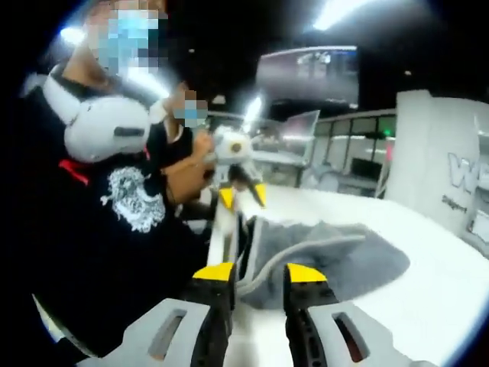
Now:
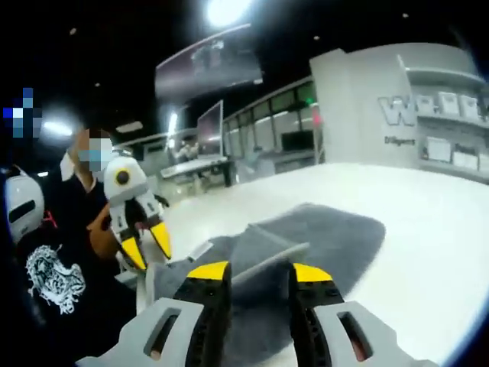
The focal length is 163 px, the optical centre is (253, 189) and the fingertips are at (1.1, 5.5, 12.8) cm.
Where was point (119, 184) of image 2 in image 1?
[232, 151]
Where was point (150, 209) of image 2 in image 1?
[253, 174]
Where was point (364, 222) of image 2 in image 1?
[397, 252]
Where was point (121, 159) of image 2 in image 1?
[237, 135]
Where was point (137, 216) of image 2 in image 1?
[237, 176]
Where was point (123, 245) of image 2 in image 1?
[221, 191]
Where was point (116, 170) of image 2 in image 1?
[233, 141]
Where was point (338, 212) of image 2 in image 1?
[380, 237]
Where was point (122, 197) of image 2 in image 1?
[231, 160]
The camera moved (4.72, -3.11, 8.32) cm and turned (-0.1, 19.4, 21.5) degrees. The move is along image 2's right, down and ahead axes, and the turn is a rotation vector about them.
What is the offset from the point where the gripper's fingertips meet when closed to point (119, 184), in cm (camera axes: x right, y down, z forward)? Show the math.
Same point in image 1: (232, 151)
Lens distortion: too large to triangulate
Estimated depth ≈ 18.5 cm
Right of the camera ≈ -20.5 cm
Down from the camera ≈ -0.8 cm
From the fingertips = (right, down, depth) - fingertips = (-20.5, -0.8, 18.5) - (1.1, 5.5, 12.8) = (-21.6, -6.3, 5.7) cm
Would closing now pinch that exact spot? no
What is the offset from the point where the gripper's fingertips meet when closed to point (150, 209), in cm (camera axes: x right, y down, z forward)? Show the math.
Same point in image 1: (253, 174)
Lens distortion: too large to triangulate
Estimated depth ≈ 20.8 cm
Right of the camera ≈ -15.5 cm
Down from the camera ≈ 2.9 cm
From the fingertips = (right, down, depth) - fingertips = (-15.5, 2.9, 20.8) - (1.1, 5.5, 12.8) = (-16.6, -2.6, 8.0) cm
Would closing now pinch that exact spot? no
